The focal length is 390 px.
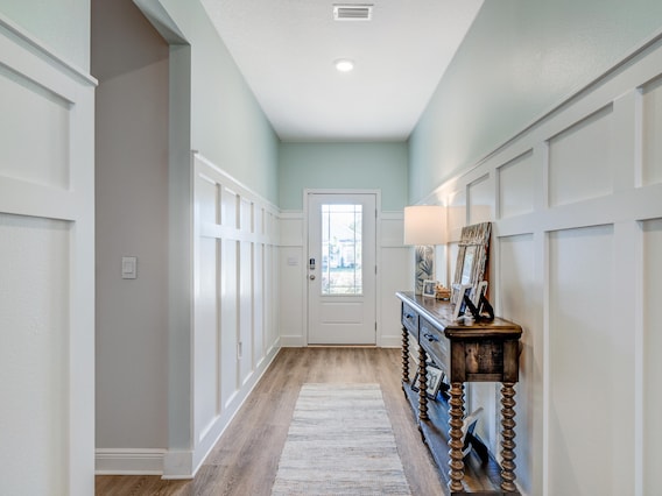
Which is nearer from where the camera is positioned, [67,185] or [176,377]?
[67,185]

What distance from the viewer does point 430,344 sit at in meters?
2.00

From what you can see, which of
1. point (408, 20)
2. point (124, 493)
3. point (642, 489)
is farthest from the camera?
point (408, 20)

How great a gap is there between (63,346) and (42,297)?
0.55ft

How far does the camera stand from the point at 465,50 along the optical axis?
251 centimetres

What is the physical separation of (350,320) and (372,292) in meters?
0.47

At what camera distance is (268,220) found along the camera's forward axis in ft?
14.1

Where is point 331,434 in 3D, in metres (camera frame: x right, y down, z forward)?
(0.01, 1.22, 2.52)

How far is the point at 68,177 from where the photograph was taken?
1164mm

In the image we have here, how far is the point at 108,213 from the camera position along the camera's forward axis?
2.18 m

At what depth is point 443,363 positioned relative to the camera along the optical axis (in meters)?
1.72

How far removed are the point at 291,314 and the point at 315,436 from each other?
2554 millimetres

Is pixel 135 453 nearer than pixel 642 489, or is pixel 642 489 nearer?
pixel 642 489

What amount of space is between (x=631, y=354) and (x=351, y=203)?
414 centimetres

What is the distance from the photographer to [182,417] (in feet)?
6.82

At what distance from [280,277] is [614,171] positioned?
420 centimetres

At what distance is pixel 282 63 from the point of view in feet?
9.74

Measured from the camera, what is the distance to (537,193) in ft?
5.04

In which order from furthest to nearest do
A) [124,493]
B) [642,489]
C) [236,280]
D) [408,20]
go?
1. [236,280]
2. [408,20]
3. [124,493]
4. [642,489]

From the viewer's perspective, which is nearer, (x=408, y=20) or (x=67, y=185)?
(x=67, y=185)

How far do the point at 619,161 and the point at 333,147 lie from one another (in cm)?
418

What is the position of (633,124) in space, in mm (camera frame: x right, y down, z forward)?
(808, -331, 999)

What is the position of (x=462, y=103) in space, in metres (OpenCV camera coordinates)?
(0.90, -0.99, 2.61)
